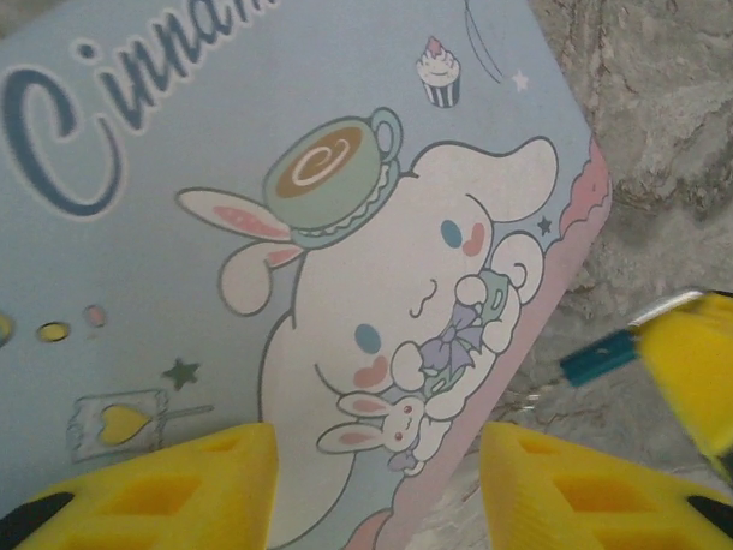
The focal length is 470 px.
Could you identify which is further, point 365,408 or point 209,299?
point 365,408

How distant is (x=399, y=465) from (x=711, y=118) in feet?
1.251

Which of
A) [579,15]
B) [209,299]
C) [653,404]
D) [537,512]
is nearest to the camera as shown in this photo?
[537,512]

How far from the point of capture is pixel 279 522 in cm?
9.7

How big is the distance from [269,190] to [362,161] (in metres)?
0.022

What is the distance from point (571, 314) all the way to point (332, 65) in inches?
8.71

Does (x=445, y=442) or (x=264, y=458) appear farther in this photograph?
(x=445, y=442)

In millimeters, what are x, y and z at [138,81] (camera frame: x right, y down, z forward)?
(-37, -32, 76)

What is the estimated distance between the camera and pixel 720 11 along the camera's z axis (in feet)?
1.147

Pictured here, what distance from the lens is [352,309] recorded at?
101 mm

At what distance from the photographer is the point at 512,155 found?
127mm

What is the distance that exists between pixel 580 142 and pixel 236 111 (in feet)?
0.342

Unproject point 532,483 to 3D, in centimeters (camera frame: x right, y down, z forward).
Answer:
(2.4, 3.0, 6.7)

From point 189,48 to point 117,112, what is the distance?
0.018 m

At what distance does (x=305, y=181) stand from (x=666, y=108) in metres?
0.323

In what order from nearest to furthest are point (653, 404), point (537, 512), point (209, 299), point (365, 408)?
point (537, 512), point (209, 299), point (365, 408), point (653, 404)

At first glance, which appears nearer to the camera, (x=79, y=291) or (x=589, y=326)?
(x=79, y=291)

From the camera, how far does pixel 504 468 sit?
0.078m

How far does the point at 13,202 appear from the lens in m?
0.068

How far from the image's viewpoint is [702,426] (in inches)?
4.69

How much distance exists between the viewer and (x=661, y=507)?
2.38 inches

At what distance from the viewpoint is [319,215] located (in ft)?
0.309

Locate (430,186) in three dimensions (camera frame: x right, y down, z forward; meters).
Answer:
(0.015, -0.021, 0.112)
